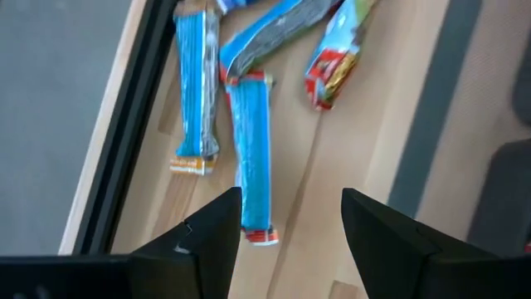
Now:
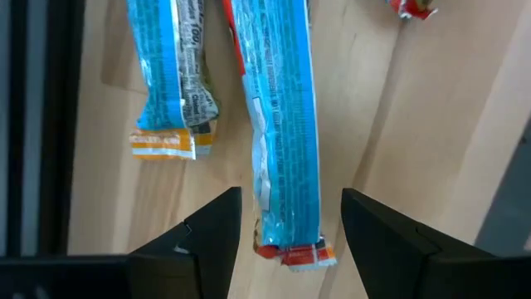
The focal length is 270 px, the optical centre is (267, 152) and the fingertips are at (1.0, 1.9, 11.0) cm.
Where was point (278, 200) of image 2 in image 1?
[246, 197]
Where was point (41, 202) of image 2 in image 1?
[113, 194]
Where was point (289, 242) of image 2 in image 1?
[250, 225]
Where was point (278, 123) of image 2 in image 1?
[248, 156]
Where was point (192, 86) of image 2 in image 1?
[207, 135]
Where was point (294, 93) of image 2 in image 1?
[258, 142]
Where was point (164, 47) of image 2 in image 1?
[196, 116]
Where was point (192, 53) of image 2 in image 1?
[208, 120]
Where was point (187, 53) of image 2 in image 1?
[206, 119]
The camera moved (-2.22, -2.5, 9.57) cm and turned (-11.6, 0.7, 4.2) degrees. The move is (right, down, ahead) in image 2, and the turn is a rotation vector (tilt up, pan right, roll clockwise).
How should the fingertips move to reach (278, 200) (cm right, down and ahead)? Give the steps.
Match in image 1: (246, 197)
Lens distortion: small
Without the rotation = (246, 197) rotated by (11.6, -0.7, -4.2) degrees = (244, 144)
Parallax in y = 144 - 200 = -56 px
Pixels from centre = 144 - 152 = -8 px
Depth = (focal length × move down - pixels from centre × move ahead) / parallax = (270 × (-2.5) - (-8) × 9.57) / (-56) = (-675 - (-76.56)) / (-56) = -598.44 / (-56) = 10.7 cm
Right of the camera = (x - centre x) × depth / focal length = (278 - 267) × 10.7 / 270 = 0.4 cm
Down from the camera = (y - centre y) × depth / focal length = (200 - 152) × 10.7 / 270 = 1.9 cm
From the fingertips = (right, down, depth) - fingertips = (0.4, 1.9, 10.7) - (1.0, 1.9, 11.0) = (-0.6, 0.0, -0.3) cm
Between the fingers? yes
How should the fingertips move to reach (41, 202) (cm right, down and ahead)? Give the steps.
Match in image 1: (113, 194)
Lens distortion: small
Without the rotation = (113, 194) rotated by (11.6, -0.7, -4.2) degrees = (112, 150)
Parallax in x = 112 - 41 = 71 px
Pixels from centre = 112 - 267 = -155 px
Depth = (focal length × move right - pixels from centre × move ahead) / parallax = (270 × (-2.22) - (-155) × 9.57) / 71 = (-599.4 - (-1483.35)) / 71 = 883.95 / 71 = 12.5 cm
Right of the camera = (x - centre x) × depth / focal length = (41 - 267) × 12.5 / 270 = -10.5 cm
Down from the camera = (y - centre y) × depth / focal length = (202 - 152) × 12.5 / 270 = 2.3 cm
From the fingertips = (right, down, depth) - fingertips = (-10.5, 2.3, 12.5) - (1.0, 1.9, 11.0) = (-11.5, 0.4, 1.5) cm
Between the fingers? no
